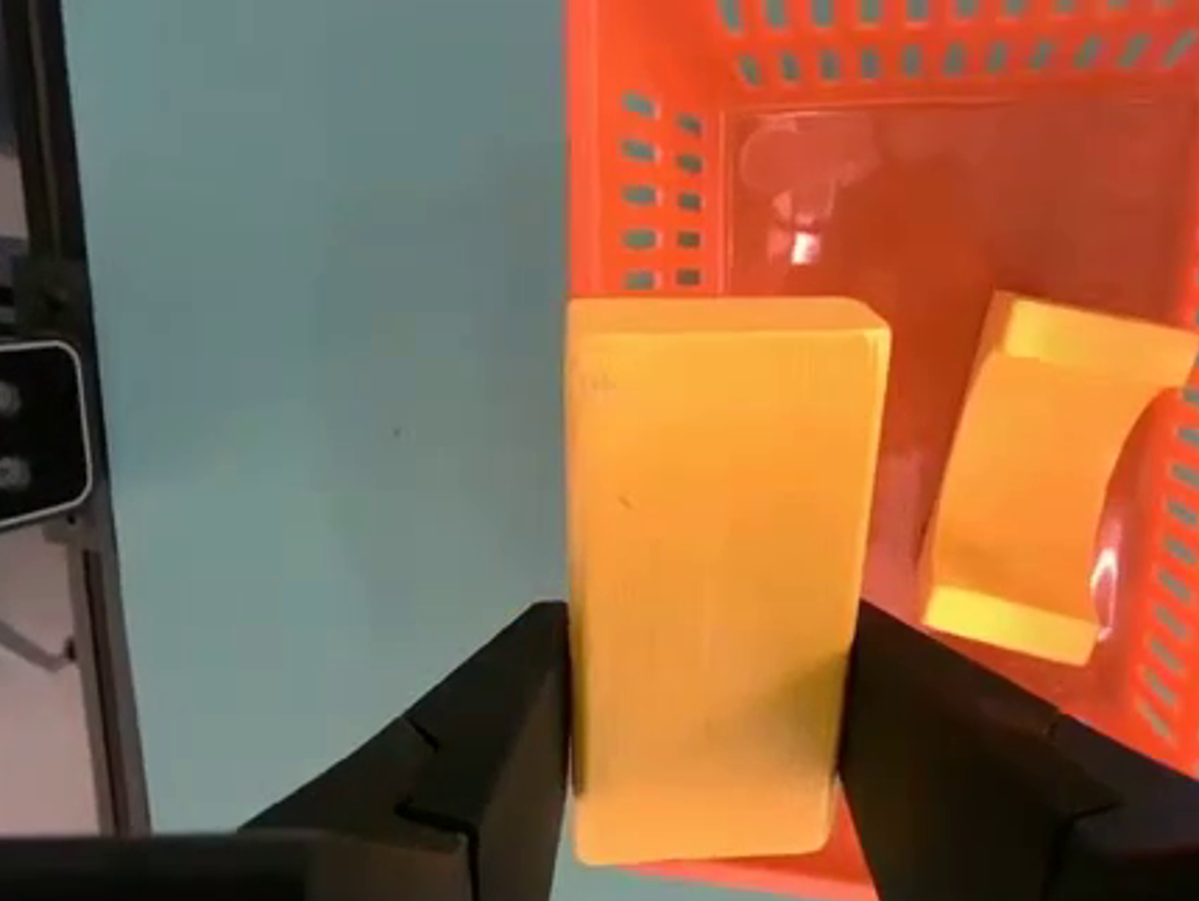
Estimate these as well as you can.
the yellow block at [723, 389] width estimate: 2.8 centimetres.
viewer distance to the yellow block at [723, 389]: 8.1 centimetres.
